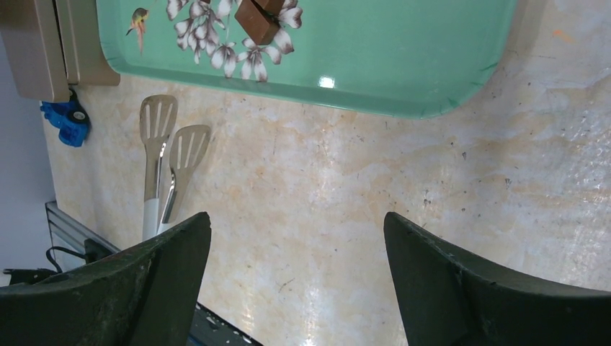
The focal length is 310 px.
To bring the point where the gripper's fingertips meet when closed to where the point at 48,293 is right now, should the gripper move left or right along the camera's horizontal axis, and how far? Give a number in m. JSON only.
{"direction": "left", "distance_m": 0.043}

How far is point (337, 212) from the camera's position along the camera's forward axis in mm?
268

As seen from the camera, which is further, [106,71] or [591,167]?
[106,71]

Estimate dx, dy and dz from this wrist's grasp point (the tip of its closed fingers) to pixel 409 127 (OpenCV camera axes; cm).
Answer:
(7.7, -5.4, 7.0)

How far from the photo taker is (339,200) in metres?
0.264

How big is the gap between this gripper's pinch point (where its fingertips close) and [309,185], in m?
0.130

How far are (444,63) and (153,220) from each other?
40.2 cm

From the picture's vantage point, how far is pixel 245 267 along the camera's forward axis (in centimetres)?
35.2

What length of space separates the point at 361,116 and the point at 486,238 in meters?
0.121

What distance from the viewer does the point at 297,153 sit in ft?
0.916

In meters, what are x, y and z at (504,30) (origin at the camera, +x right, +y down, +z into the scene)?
(0.107, -0.078, 0.166)

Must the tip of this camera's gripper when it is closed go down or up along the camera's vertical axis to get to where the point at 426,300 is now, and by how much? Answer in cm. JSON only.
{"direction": "down", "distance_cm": 2.0}

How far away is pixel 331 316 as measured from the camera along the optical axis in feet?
0.967

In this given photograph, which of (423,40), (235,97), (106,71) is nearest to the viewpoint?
(423,40)

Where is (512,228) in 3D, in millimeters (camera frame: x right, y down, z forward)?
(131, 34, 195)

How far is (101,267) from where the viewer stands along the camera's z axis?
82 millimetres

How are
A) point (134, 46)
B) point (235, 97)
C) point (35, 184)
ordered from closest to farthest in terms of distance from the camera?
point (235, 97), point (134, 46), point (35, 184)

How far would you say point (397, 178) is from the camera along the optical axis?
23.1cm

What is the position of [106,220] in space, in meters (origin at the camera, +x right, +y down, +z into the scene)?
(-0.348, 0.080, 0.541)

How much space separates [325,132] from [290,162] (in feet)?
0.156

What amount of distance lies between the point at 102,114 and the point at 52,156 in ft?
0.876

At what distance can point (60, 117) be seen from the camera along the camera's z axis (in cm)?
48.9

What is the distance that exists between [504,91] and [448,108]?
0.113ft

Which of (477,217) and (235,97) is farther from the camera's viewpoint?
(235,97)

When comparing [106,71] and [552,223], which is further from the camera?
[106,71]

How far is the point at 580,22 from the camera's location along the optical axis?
0.524ft

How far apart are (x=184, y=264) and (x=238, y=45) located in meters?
0.231
